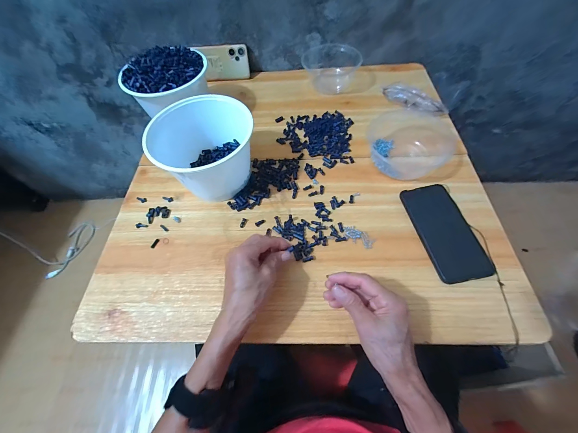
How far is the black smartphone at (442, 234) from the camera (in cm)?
40.1
